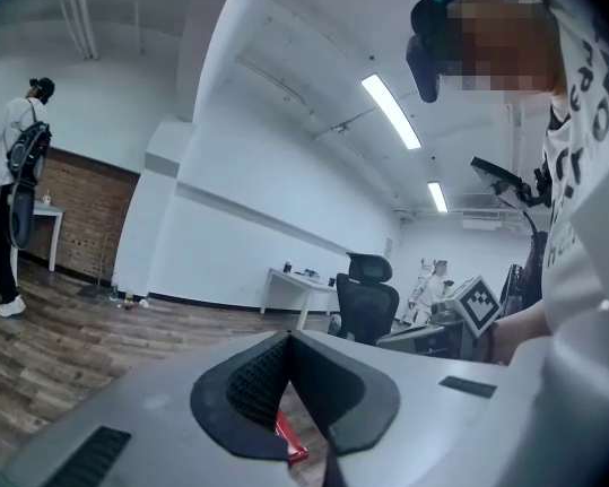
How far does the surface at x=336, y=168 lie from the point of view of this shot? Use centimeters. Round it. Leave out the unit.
313
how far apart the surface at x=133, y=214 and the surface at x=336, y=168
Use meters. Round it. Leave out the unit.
3.21
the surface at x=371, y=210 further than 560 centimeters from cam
No
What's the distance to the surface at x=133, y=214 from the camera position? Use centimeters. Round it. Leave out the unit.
129
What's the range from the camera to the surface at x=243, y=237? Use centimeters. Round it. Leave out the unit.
230
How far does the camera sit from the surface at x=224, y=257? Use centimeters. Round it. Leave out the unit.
215
